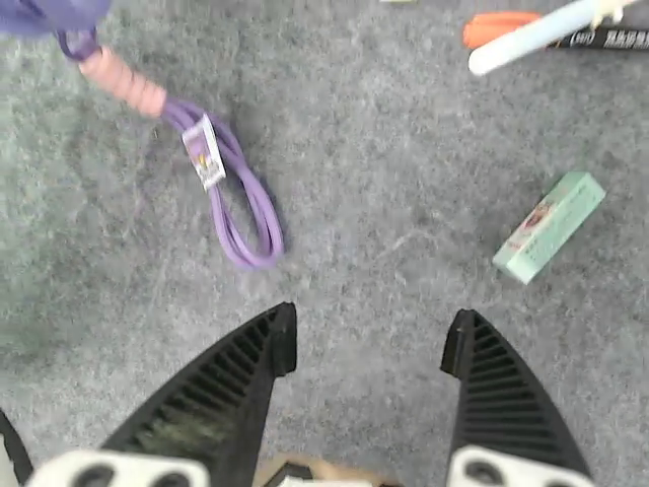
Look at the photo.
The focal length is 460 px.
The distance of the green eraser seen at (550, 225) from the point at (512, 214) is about 0.021 metres.
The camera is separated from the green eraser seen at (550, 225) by 0.225 metres.
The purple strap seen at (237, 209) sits 0.244 metres from the camera.
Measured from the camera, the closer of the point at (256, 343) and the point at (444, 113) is the point at (256, 343).
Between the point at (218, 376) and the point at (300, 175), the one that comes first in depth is the point at (218, 376).
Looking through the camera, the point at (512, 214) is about 0.241 metres away.
